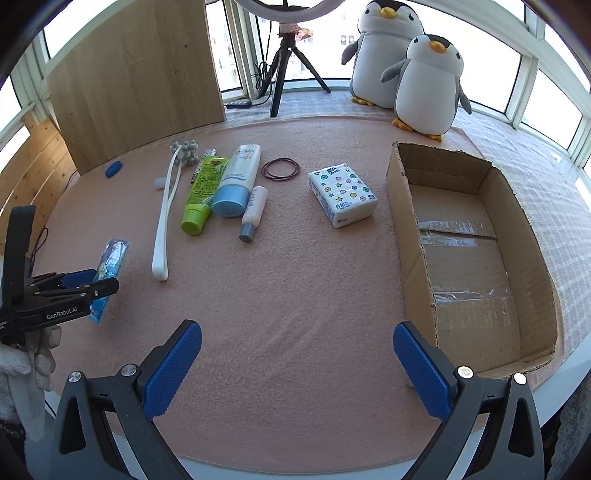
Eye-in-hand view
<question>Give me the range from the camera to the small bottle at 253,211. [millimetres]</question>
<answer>252 millimetres</answer>
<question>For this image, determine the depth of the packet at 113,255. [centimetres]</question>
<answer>21.5 centimetres</answer>
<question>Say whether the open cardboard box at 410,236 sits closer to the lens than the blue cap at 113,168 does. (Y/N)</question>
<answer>Y</answer>
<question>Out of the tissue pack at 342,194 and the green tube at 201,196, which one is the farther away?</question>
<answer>the green tube</answer>
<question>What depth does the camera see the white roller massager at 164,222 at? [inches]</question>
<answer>10.1 inches</answer>
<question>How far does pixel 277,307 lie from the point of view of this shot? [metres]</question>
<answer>0.212 metres</answer>
